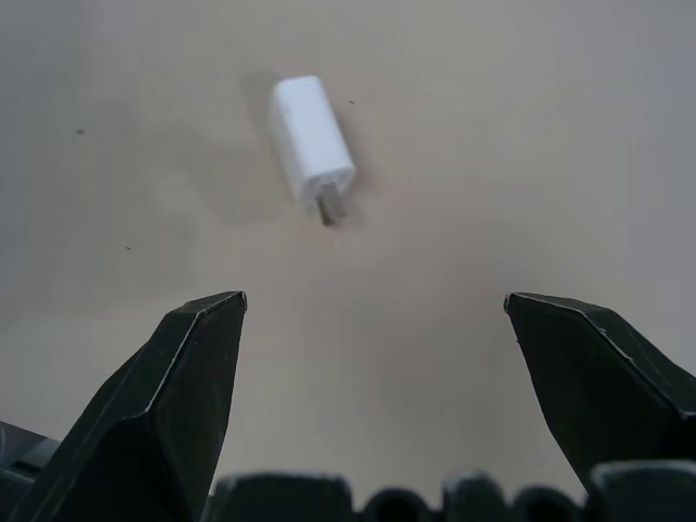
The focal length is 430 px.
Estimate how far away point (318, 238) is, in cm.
19.5
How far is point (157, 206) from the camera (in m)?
0.185
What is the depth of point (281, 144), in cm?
18.9
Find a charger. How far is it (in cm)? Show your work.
Position in the image: (312, 143)
Edge pixels: (288, 78), (337, 222)
Size in the image = √((337 - 288)² + (222 - 78)²) = 152 px
Real size ≈ 6.4 cm
Depth = focal length · real size / size in the image = 430 · 6.4 / 152 = 18.1 cm
